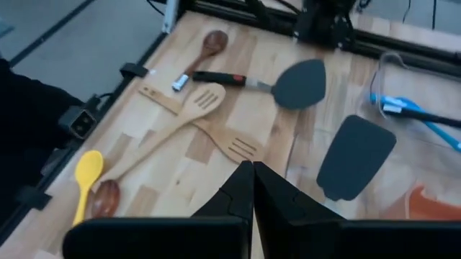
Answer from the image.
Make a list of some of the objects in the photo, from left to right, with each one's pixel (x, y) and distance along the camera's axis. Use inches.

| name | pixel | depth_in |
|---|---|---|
| yellow spoon | [89, 167] | 15.7 |
| dark wooden spoon | [106, 198] | 14.6 |
| slotted wooden spatula | [207, 98] | 18.8 |
| dark wooden spoon | [215, 41] | 22.1 |
| slotted wooden spatula | [238, 146] | 17.2 |
| black spatula | [302, 85] | 18.5 |
| black spatula | [360, 147] | 12.9 |
| blue utensil | [400, 102] | 18.4 |
| clear plastic container | [421, 179] | 16.6 |

